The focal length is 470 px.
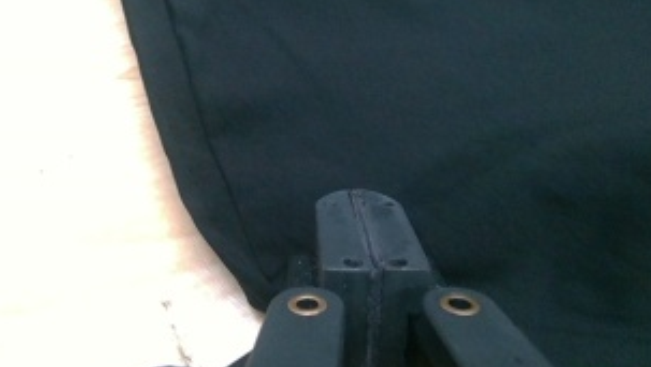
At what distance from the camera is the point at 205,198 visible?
0.133m

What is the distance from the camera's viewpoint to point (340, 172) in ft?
0.436

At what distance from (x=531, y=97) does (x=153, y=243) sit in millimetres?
131

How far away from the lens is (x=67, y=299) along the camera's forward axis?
11.5cm

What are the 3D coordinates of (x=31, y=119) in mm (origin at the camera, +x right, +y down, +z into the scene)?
(-94, -21, 146)

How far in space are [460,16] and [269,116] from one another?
8.9 centimetres

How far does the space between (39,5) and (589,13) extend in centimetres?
21.2

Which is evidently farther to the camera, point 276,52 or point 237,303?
point 276,52

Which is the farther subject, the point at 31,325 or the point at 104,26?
the point at 104,26

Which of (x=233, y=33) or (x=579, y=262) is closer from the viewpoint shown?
(x=579, y=262)

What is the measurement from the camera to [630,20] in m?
0.188

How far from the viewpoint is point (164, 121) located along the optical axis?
143 millimetres

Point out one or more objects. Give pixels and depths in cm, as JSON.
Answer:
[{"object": "dark cloth", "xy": [493, 108], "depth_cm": 15.7}]

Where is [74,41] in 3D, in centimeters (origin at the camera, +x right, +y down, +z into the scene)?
(-9.0, -5.1, 16.5)

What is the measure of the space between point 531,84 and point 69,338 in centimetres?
16.3

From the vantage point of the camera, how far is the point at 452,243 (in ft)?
0.387

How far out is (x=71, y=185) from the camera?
0.134 m

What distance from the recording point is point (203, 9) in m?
0.172
